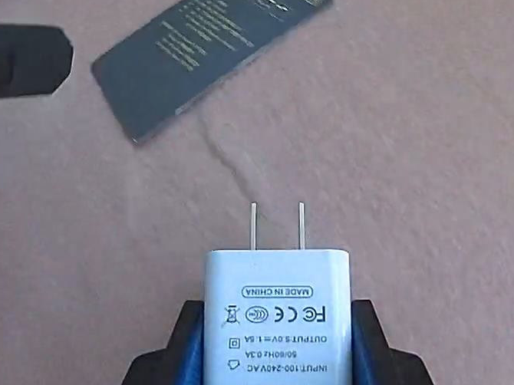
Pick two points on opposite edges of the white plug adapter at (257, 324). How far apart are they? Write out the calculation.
Real size ≈ 3.2 cm
Opposite edges: (205, 324), (350, 324)
Size in pixels = 350 − 205 = 145 px
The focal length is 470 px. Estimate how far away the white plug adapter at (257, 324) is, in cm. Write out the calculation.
Depth = focal length × real size ÷ size in pixels = 470 × 3.2 ÷ 145 = 10.4 cm
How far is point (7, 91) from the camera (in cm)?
9.8
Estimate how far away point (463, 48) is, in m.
0.17
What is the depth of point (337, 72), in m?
0.17
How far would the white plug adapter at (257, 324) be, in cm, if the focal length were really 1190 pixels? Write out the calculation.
Depth = focal length × real size ÷ size in pixels = 1190 × 3.2 ÷ 145 = 26.3 cm
